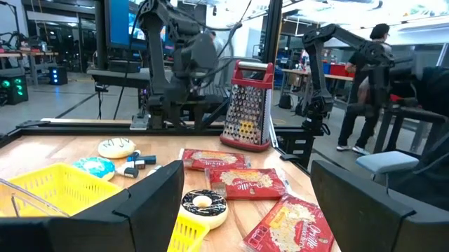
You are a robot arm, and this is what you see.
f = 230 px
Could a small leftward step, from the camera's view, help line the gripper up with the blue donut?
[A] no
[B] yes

[B] yes

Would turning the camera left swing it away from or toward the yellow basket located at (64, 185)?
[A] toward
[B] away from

[A] toward

